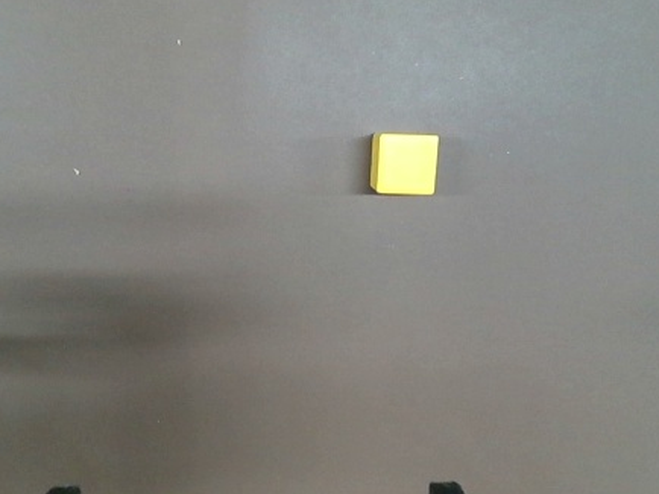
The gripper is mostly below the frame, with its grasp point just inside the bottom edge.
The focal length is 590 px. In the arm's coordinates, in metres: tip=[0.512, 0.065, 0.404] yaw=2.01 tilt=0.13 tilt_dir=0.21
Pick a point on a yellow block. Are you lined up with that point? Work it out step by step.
Yellow block: pixel (404, 158)
Going straight down, the gripper lands at: (292, 235)
Gap right in the image ≈ 0.097 m
Gap up in the image ≈ 0.074 m
Image right, in the arm's axes = (cos(yaw), sin(yaw)) = (cos(2.01), sin(2.01)) = (-0.425, 0.905)
Image up, in the arm's axes = (-sin(yaw), cos(yaw)) = (-0.905, -0.425)
Move = gap right × image right + gap up × image up = 0.097 × (-0.425, 0.905) + 0.074 × (-0.905, -0.425) = (-0.108, 0.056) m
Target = tip + move = (0.512, 0.065) + (-0.108, 0.056) = (0.404, 0.121) m
Length of the move = √((-0.108)² + 0.056²) = 0.122 m
Lined up (within 0.02 m)? 0.122 ≥ 0.02, so no
